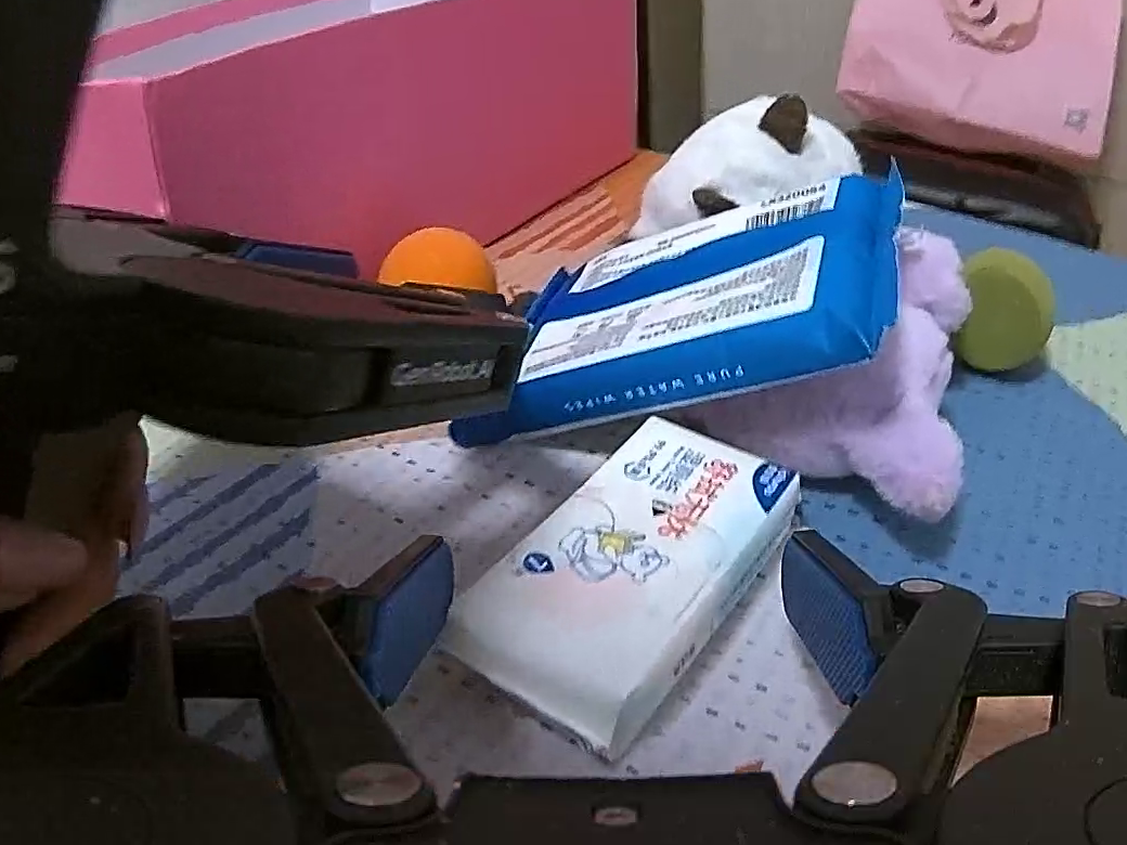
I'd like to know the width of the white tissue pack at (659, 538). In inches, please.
It's about 1.7 in across.
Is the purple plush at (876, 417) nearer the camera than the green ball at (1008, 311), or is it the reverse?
The purple plush is nearer the lens.
